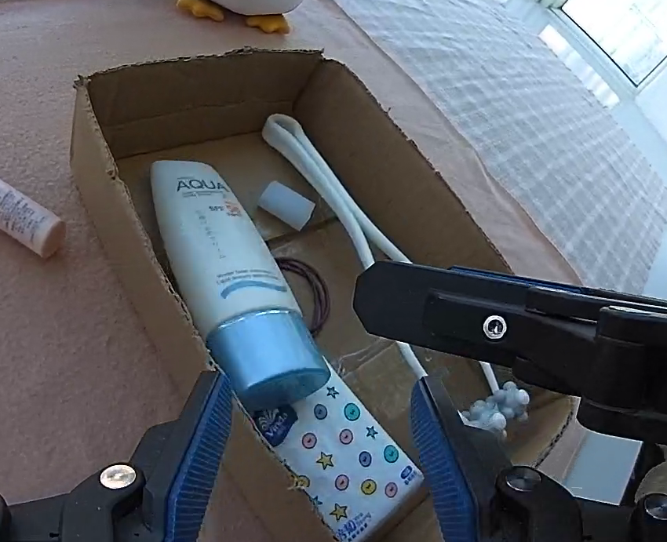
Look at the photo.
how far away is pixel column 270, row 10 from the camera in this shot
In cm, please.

37.5

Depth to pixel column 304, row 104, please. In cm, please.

31.4

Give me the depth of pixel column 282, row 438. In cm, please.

18.2

